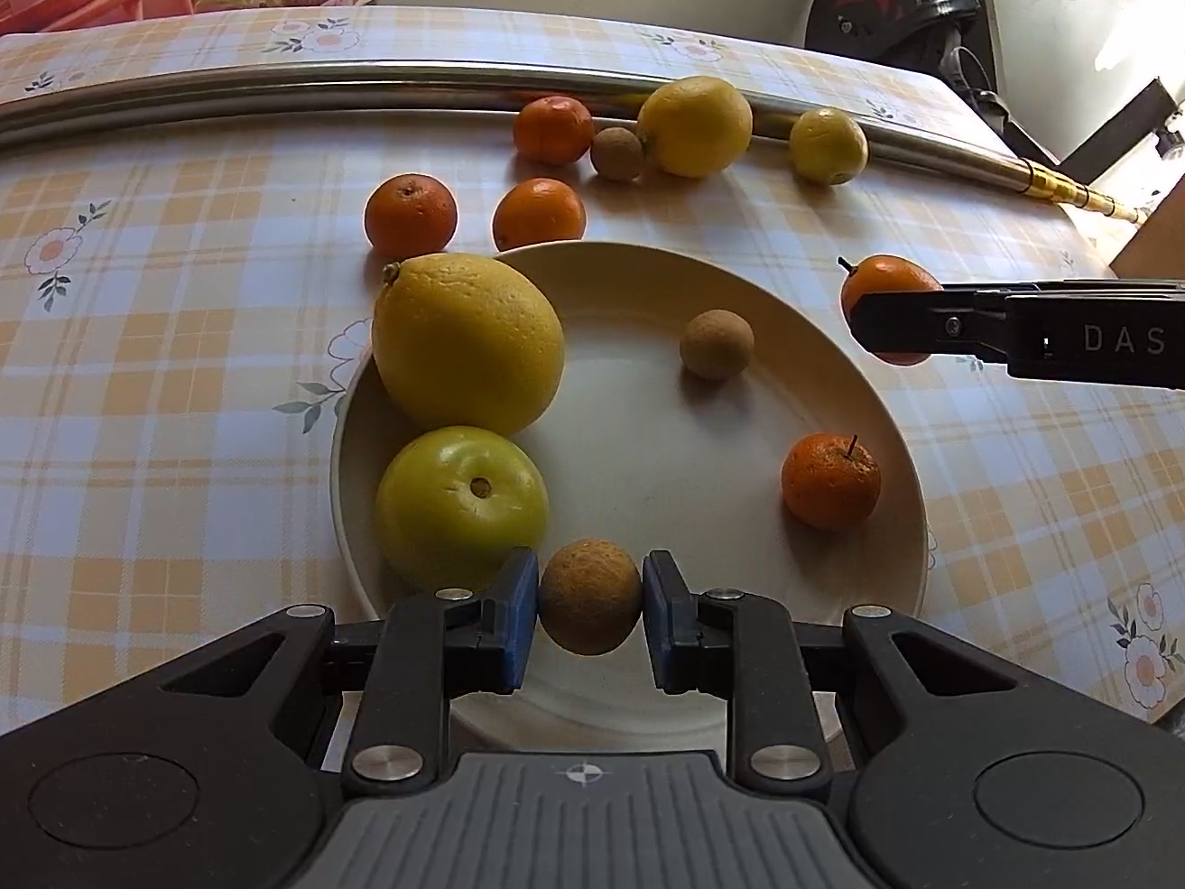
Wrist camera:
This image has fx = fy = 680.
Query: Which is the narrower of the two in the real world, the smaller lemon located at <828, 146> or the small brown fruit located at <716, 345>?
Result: The small brown fruit.
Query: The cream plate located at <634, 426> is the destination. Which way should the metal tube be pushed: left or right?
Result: Right.
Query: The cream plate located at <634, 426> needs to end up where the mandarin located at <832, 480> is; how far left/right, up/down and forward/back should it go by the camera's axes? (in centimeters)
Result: 6.5 centimeters to the right / 1.8 centimeters down / 2.8 centimeters back.
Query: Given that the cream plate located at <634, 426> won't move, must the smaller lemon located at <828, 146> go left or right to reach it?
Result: Left.
